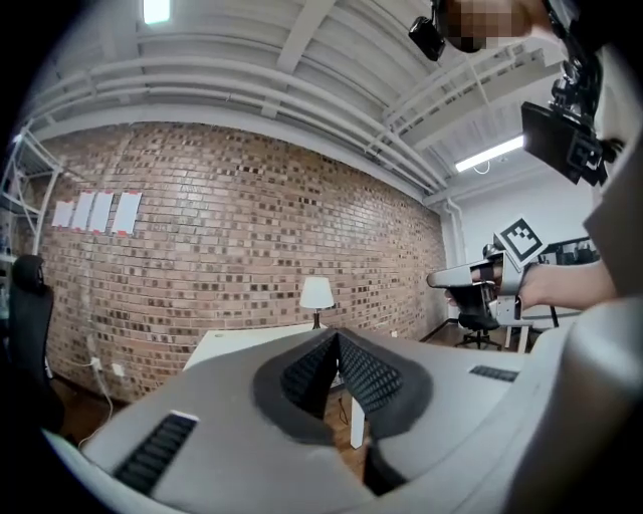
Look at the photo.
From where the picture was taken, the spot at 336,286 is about 1.27m away.
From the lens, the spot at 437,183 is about 2.01m away.
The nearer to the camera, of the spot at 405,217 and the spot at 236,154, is the spot at 236,154.
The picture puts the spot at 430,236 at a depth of 2.32m.
